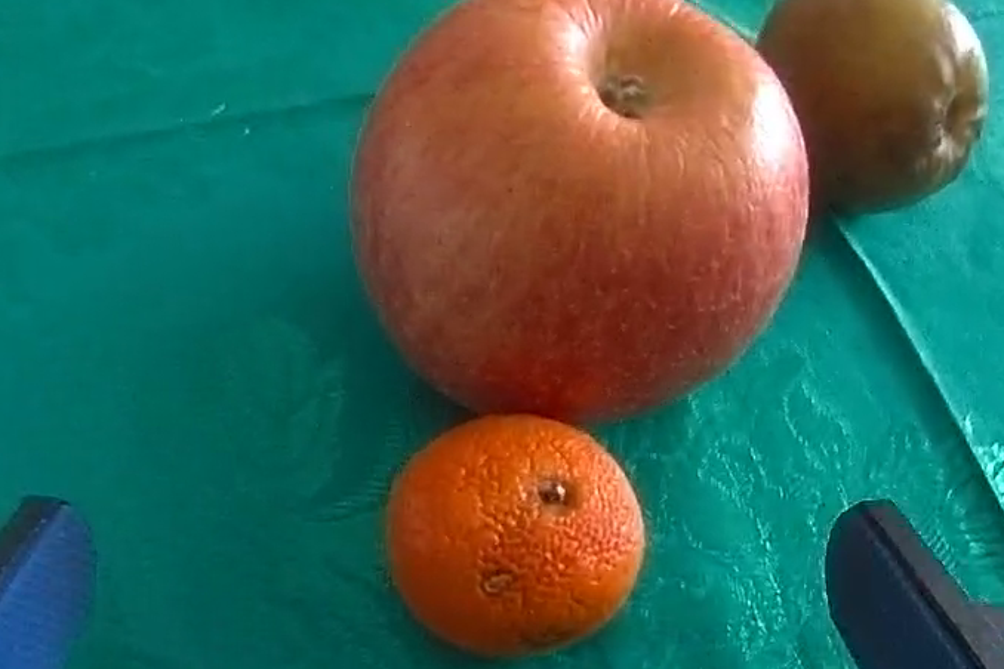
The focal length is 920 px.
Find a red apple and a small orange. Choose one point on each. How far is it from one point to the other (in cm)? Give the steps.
Red apple: at (582, 167), depth: about 10.9 cm
Small orange: at (516, 527), depth: about 10.7 cm
Difference across the image: about 4.4 cm
Depth difference = 10.9 - 10.7 = 0.2 cm
Total distance = sqrt(difference across the image^2 + depth difference^2) = sqrt(4.4^2 + 0.2^2) = 4.4 cm
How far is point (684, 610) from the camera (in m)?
0.123
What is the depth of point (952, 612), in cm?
8.1
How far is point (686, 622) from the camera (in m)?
0.122
